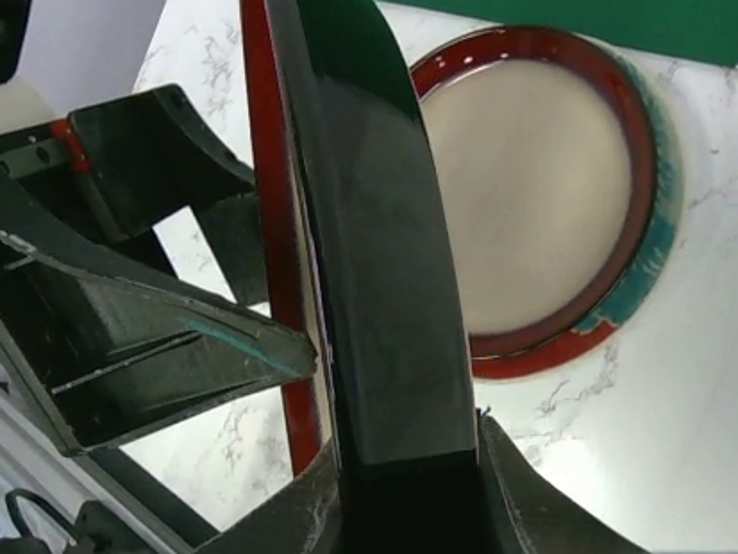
Distance from camera to the surface at [372, 469]: does it exceed 6 cm?

yes

Distance from camera to the surface at [499, 265]: does it exceed 30 cm?

yes

Distance from camera to the surface at [163, 186]: does it exceed 10 cm?

yes

Distance from camera to the surface at [538, 124]: does it exceed 20 cm?

yes

Distance from camera to the surface at [363, 84]: does it exceed 8.3 cm?

yes

